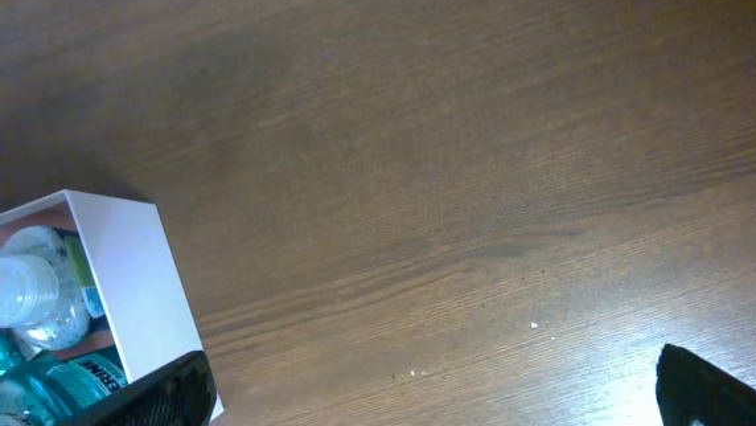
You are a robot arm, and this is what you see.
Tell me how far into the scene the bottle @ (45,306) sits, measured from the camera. about 26 centimeters
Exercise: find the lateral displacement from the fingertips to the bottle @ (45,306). left: 23 centimeters
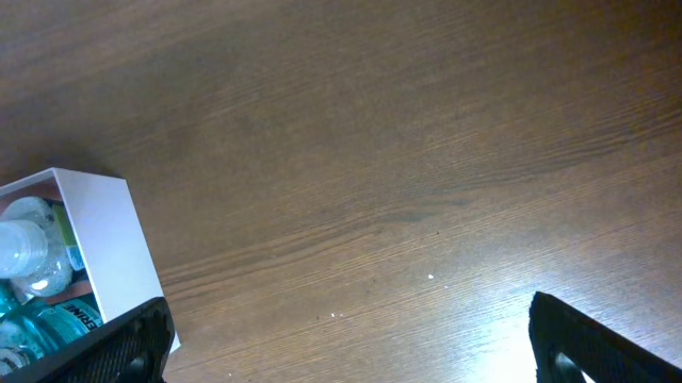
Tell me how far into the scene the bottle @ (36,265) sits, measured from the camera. about 26 centimeters
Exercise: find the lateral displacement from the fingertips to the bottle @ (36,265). left: 23 centimeters
